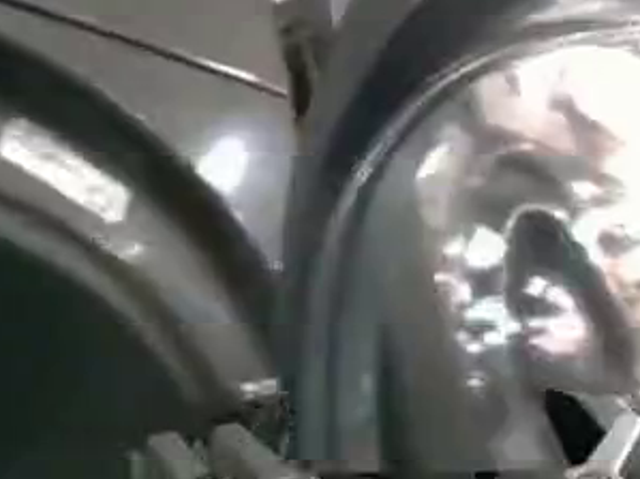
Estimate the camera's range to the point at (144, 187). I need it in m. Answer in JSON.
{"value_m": 0.454}
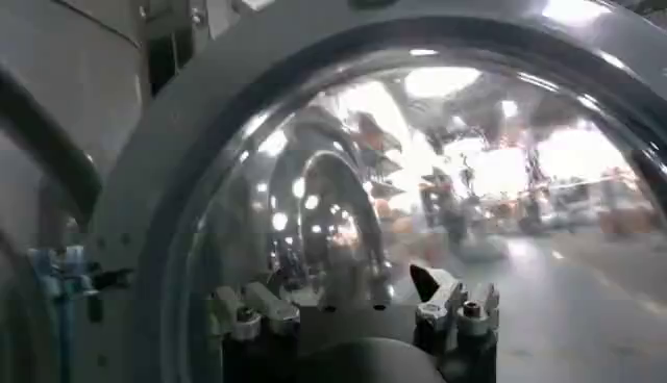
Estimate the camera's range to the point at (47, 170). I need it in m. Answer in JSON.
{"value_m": 0.286}
